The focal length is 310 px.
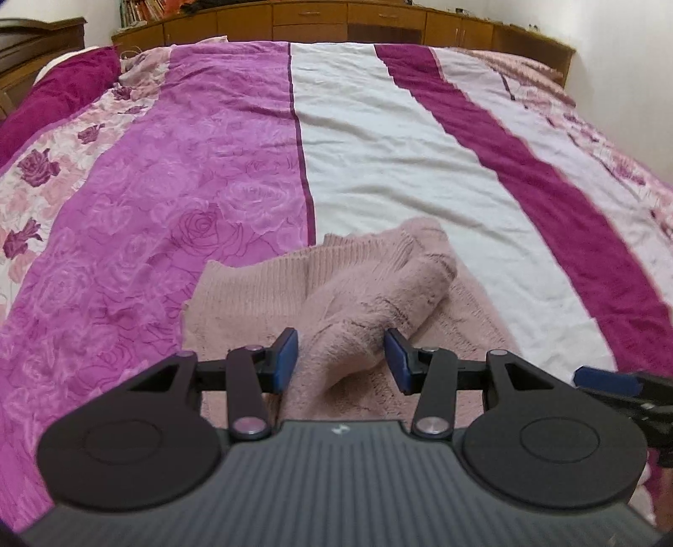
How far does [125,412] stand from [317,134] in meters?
0.520

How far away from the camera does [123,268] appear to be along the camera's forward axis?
283mm

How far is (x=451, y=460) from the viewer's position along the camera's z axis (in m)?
0.047

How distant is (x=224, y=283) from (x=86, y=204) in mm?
331

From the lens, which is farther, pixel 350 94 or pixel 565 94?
pixel 565 94

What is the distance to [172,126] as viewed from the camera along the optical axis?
55.5 cm

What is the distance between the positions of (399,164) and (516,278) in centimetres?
24.0

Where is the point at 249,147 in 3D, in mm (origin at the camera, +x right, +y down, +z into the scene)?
(-151, -184, 480)

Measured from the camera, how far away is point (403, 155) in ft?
1.514

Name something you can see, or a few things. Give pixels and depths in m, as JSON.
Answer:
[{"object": "bed", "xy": [400, 139], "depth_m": 0.499}, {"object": "sweater", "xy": [269, 290], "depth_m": 0.271}, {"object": "cabinet", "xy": [336, 21], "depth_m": 1.763}]

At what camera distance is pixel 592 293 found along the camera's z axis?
282 millimetres

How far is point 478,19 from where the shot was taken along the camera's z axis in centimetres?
169.0

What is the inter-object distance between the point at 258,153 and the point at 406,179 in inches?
9.22

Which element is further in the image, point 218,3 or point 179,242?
point 218,3

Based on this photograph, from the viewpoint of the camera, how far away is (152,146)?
1.608ft

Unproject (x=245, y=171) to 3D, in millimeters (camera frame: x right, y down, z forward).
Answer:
(-139, -128, 430)

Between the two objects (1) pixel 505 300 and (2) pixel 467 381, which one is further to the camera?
(1) pixel 505 300

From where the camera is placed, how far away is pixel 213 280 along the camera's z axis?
0.871 feet
